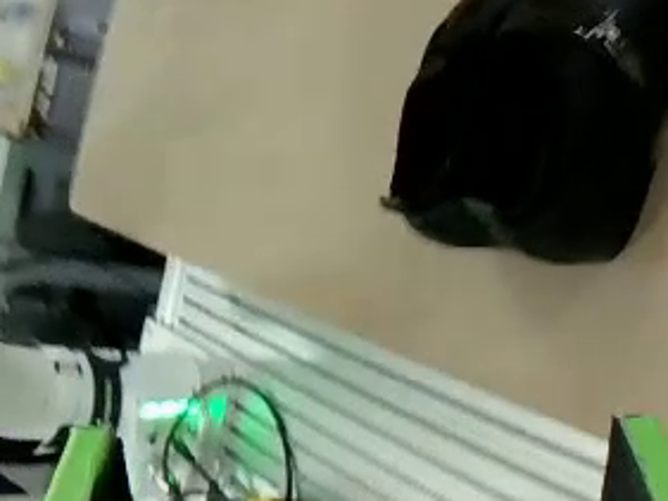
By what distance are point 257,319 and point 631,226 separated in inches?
23.29

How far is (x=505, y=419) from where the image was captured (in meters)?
0.707

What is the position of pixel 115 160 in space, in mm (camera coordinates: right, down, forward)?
(-271, -110, 1042)

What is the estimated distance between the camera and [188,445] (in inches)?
40.74

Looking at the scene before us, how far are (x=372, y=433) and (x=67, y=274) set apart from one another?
1.397 metres

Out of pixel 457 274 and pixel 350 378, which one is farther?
pixel 350 378

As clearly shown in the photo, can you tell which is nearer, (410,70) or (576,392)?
(576,392)

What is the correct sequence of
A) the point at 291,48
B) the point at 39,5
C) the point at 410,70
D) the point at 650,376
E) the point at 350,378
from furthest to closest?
the point at 39,5, the point at 350,378, the point at 291,48, the point at 410,70, the point at 650,376

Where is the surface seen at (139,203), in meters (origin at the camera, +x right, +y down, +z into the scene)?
(-0.223, -0.053, 0.971)

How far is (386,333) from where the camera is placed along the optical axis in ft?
2.074

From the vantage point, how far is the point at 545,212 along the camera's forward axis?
1.424 ft

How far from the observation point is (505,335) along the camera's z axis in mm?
547

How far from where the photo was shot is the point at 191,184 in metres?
0.888

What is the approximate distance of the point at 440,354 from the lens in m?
0.588

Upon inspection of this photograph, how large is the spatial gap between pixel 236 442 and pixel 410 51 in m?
0.552

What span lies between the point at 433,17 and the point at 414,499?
0.431 m

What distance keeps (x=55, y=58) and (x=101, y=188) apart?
94.6 cm

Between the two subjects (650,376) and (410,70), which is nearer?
(650,376)

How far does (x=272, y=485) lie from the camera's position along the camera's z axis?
0.946 meters

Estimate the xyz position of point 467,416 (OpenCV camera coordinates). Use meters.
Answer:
(0.116, 0.147, 0.742)

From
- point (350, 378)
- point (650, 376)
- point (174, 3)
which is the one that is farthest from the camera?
point (174, 3)

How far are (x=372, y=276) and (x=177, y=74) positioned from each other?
0.422m

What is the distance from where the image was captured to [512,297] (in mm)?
546
